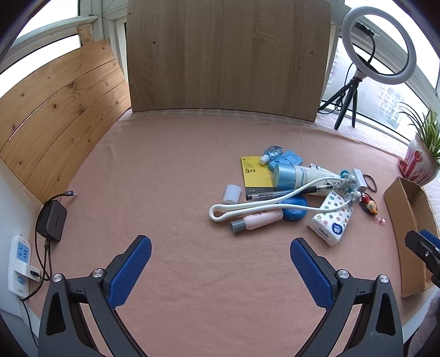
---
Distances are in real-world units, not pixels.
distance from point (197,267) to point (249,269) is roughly 6.4 cm
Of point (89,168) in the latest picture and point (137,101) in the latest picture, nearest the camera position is point (89,168) in the latest picture.
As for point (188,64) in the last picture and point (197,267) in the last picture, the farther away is point (188,64) in the last picture.
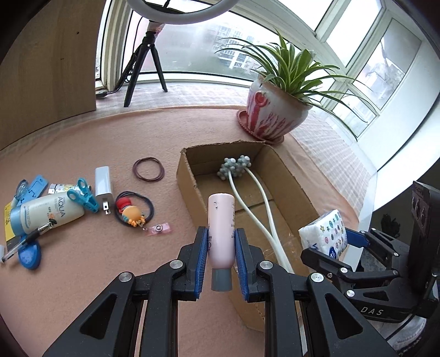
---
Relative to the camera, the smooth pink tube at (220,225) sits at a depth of 11.4 cm.
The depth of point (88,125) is 25.8 cm.
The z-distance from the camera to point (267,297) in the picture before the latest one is 16.7 cm.
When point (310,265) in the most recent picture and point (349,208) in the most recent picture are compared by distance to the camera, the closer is point (310,265) in the most recent picture.
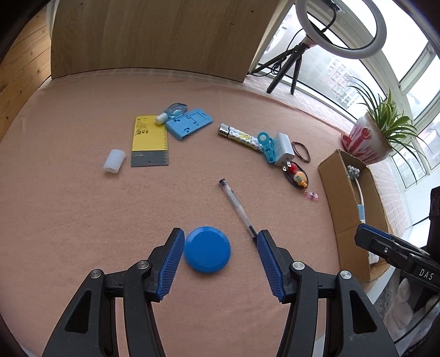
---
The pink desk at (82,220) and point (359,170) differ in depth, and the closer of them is the pink desk at (82,220).
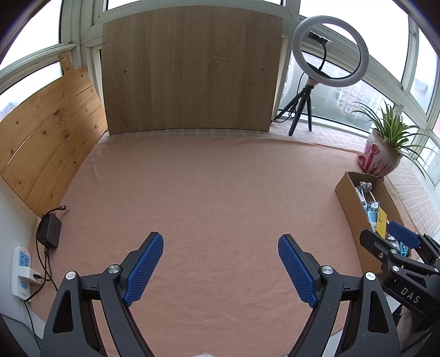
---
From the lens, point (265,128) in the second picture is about 38.5 cm away.
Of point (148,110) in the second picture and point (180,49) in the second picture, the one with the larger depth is point (180,49) in the second picture.
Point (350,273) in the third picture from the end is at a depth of 9.1 cm.
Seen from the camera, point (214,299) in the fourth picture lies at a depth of 21.1 cm.
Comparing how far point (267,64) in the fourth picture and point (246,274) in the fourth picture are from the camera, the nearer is point (246,274) in the fourth picture.
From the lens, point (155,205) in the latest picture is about 31.3 cm away.
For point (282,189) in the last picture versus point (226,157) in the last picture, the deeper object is point (226,157) in the last picture.
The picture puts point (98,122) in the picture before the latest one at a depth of 20.1 cm.
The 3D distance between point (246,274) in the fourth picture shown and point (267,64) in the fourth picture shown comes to 54.8 cm.
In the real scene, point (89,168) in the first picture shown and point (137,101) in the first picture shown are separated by 25.4 cm, point to point.
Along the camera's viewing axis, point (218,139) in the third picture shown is 25.9 cm out.
